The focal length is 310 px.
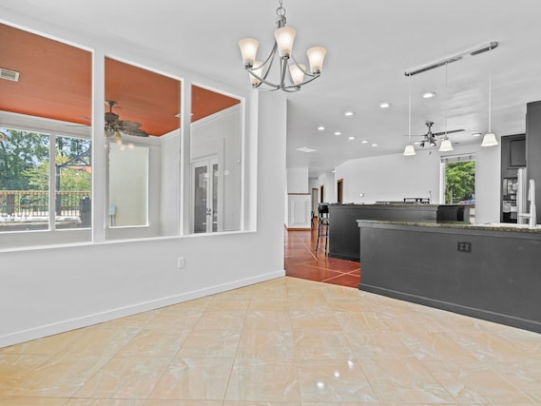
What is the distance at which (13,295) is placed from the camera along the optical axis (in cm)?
243

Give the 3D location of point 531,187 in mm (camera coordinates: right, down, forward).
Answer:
(2354, -137, 2749)

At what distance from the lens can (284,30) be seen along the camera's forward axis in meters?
1.99

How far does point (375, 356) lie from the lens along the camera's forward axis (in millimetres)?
2209

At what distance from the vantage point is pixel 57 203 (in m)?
2.90

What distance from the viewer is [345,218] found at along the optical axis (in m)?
6.09

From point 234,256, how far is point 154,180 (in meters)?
1.38

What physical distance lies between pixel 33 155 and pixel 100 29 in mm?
1291

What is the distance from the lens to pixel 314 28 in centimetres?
273

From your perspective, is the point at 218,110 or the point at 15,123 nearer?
the point at 15,123

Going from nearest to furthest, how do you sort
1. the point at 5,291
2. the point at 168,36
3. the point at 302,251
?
the point at 5,291 → the point at 168,36 → the point at 302,251

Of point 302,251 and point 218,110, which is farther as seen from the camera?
point 302,251

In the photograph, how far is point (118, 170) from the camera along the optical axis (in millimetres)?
3432

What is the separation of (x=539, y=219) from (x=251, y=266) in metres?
3.89

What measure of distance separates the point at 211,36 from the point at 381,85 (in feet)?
7.89

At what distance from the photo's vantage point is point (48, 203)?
9.40ft

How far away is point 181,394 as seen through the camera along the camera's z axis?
5.83 feet

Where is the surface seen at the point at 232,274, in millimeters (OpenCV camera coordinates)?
(-490, 921, 3959)

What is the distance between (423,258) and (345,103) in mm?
2737

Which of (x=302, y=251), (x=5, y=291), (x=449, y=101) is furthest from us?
(x=302, y=251)

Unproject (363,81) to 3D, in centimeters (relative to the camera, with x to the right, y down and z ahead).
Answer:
(122, -159, 399)

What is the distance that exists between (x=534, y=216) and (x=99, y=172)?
4.08 m

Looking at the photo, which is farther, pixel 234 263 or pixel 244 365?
pixel 234 263
